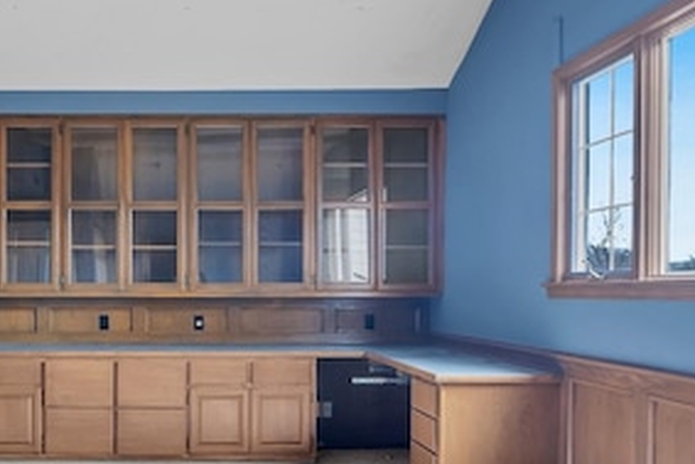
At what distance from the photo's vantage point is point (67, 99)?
419 centimetres

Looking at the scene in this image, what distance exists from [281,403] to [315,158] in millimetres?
1849

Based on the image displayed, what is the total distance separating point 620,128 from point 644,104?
0.80 feet

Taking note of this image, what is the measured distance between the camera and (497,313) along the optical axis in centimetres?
394

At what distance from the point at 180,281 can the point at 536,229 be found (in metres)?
2.37

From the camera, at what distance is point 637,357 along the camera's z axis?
2794 mm

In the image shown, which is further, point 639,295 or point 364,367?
point 364,367

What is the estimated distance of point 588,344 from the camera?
3091mm

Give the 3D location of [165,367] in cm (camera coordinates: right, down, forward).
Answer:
(-127, 93, 385)

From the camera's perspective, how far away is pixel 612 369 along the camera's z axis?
2.86 meters

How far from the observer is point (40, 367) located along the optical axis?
3620 mm

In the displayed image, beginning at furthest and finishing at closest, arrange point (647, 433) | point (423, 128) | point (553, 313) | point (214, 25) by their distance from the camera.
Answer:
1. point (423, 128)
2. point (214, 25)
3. point (553, 313)
4. point (647, 433)

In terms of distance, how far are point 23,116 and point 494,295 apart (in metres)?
3.50

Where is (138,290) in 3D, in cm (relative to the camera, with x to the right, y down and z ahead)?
(-158, 44, 420)

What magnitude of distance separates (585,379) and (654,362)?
1.32 feet

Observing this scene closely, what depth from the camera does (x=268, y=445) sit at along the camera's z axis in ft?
13.1

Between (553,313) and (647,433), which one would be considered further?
(553,313)

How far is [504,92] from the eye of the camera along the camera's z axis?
13.3 feet

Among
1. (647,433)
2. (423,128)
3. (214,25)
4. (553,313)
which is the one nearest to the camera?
(647,433)

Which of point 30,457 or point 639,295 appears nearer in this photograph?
point 639,295

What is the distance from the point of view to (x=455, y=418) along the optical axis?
3110 millimetres

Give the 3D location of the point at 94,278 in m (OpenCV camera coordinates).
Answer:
(-1.94, 0.35, 4.20)

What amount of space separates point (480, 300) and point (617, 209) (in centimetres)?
124
